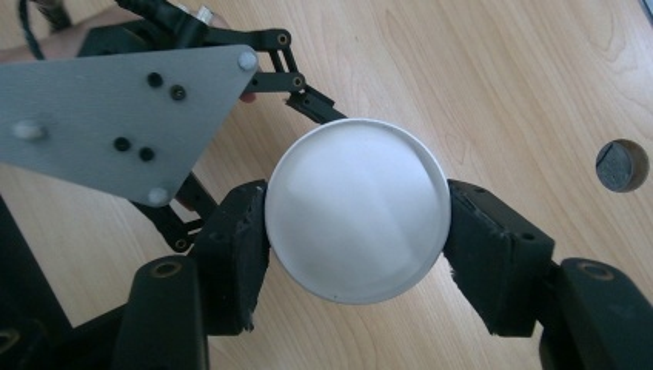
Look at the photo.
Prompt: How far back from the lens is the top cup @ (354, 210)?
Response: roughly 0.093 m

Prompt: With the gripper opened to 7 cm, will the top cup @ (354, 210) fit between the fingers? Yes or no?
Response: yes

